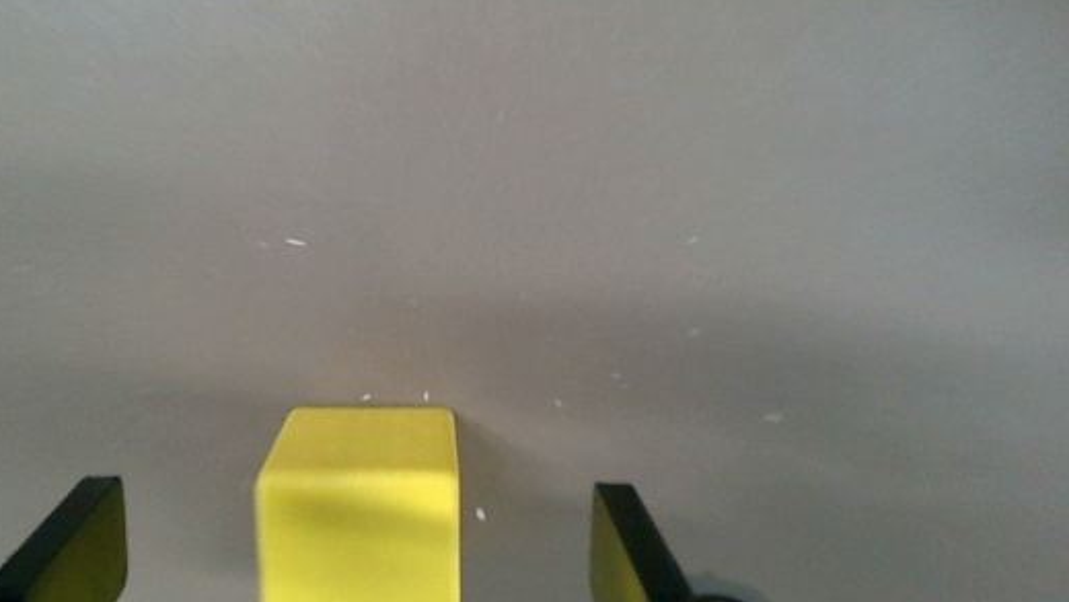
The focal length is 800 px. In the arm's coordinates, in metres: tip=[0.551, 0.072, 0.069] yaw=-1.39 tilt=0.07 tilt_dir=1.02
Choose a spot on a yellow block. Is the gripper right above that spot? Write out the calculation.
Yellow block: pixel (356, 496)
Where the gripper would land: (392, 400)
Offset right in the picture ≈ -0.005 m
Offset up in the picture ≈ -0.012 m
Picture right, in the arm's axes = (cos(yaw), sin(yaw)) = (cos(-1.39), sin(-1.39)) = (0.180, -0.984)
Picture up, in the arm's axes = (-sin(yaw), cos(yaw)) = (0.984, 0.180)
Move = offset right × picture right + offset up × picture up = -0.005 × (0.180, -0.984) + (-0.012) × (0.984, 0.180) = (-0.013, 0.003) m
Target = tip + move = (0.551, 0.072) + (-0.013, 0.003) = (0.538, 0.075) m
Length of the move = √((-0.013)² + 0.003²) = 0.013 m
Lined up (within 0.02 m)? 0.013 < 0.02, so yes
